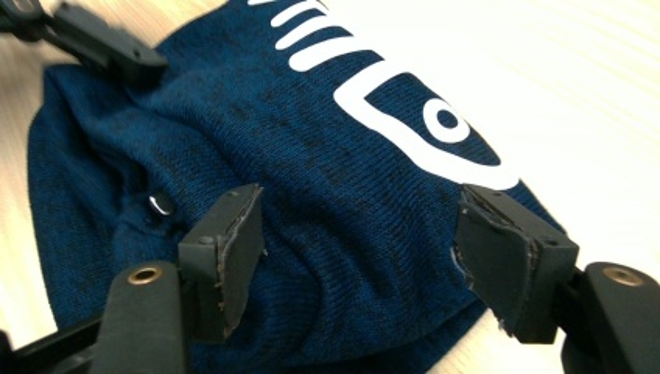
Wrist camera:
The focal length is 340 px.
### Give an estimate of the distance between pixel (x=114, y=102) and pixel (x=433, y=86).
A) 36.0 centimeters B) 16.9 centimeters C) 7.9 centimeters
B

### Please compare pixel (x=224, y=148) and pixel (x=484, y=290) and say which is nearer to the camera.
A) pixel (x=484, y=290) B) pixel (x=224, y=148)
A

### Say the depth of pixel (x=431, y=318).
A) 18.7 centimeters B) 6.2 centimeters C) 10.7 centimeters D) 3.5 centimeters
C

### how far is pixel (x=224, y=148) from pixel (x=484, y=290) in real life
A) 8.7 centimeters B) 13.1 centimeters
A

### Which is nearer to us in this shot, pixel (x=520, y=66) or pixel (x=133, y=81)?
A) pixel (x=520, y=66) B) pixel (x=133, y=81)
B

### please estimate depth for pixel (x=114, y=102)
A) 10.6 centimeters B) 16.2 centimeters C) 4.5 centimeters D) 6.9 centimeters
B

